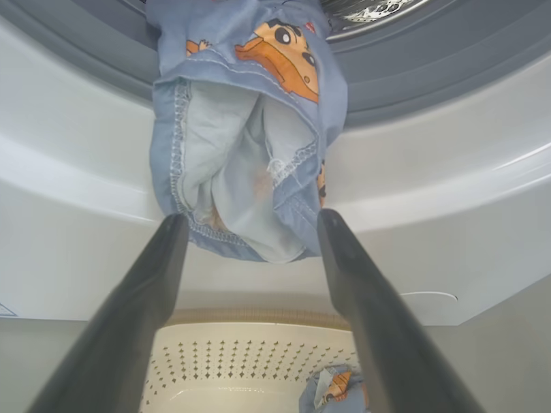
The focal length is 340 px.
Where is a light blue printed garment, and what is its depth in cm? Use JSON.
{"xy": [248, 86], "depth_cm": 13.6}
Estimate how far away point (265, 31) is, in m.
0.162
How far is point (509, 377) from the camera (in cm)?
41.6
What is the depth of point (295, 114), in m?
0.154
